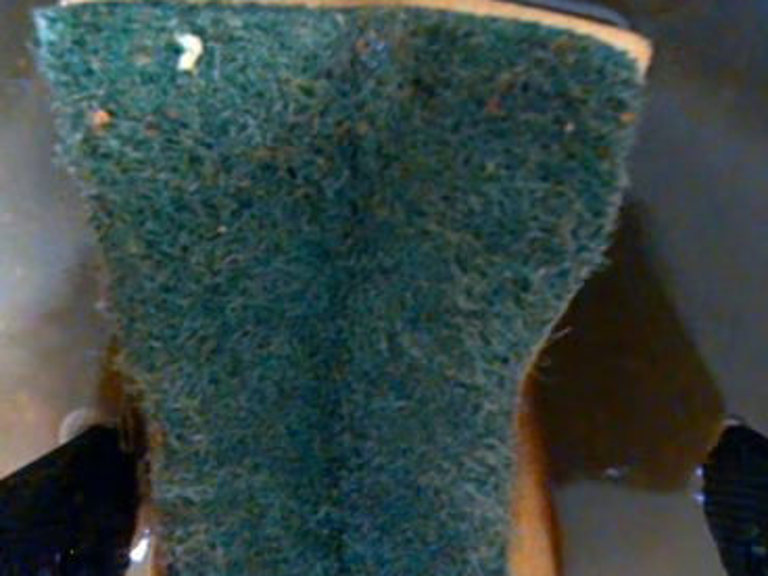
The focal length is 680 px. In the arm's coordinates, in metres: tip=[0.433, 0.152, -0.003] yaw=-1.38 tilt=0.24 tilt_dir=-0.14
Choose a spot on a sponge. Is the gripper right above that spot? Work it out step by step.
Sponge: pixel (341, 147)
Spot straight below the gripper: (416, 462)
Gap right in the picture ≈ -0.008 m
Gap up in the picture ≈ 0.046 m
Picture right, in the arm's axes = (cos(yaw), sin(yaw)) = (cos(-1.38), sin(-1.38)) = (0.190, -0.982)
Picture up, in the arm's axes = (-sin(yaw), cos(yaw)) = (0.982, 0.190)
Move = gap right × picture right + gap up × picture up = -0.008 × (0.190, -0.982) + 0.046 × (0.982, 0.190) = (0.044, 0.017) m
Goal = tip + move = (0.433, 0.152) + (0.044, 0.017) = (0.477, 0.169) m
Length of the move = √(0.044² + 0.017²) = 0.047 m
Lined up (within 0.02 m)? 0.047 ≥ 0.02, so no
